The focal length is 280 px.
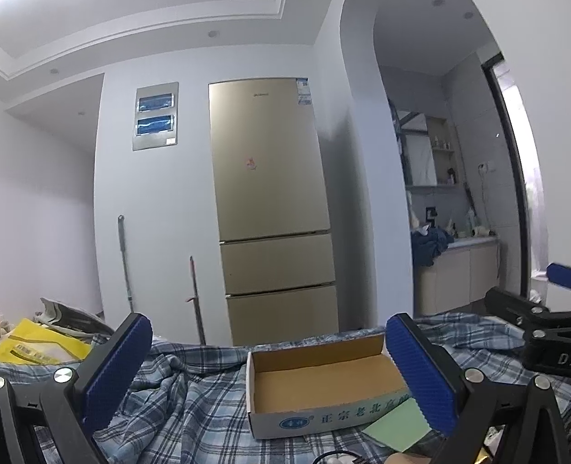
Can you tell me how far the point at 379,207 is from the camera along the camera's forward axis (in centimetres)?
144.0

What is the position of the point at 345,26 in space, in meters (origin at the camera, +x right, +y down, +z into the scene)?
(0.395, -1.279, 1.384)

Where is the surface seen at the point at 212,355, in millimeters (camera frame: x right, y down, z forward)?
(-123, 212, 440)

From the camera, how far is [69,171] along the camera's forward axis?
9.062ft

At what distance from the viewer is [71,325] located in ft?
1.570

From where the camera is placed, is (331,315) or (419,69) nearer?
(331,315)

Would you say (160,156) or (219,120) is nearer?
(219,120)

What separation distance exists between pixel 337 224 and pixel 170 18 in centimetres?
188.2

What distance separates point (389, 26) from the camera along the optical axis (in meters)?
1.502

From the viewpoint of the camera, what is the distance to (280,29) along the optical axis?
1702 millimetres

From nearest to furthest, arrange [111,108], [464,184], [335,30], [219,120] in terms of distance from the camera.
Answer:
[219,120], [335,30], [111,108], [464,184]

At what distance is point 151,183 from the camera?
66.44 inches

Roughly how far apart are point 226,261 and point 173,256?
62.7 centimetres

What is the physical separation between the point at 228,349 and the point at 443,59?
2617 mm

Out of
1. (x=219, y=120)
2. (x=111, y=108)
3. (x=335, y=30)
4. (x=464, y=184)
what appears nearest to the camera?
(x=219, y=120)

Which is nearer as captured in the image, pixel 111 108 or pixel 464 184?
pixel 111 108

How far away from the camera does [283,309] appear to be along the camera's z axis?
4.185 feet

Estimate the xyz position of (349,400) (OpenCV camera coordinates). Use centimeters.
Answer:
(8.6, 21.9, 31.3)

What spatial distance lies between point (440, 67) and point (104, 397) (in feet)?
9.275

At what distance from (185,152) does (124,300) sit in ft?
3.527

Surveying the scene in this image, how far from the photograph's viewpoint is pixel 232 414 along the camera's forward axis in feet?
0.998

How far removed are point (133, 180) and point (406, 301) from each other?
1.867m

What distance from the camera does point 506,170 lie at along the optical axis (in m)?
1.574
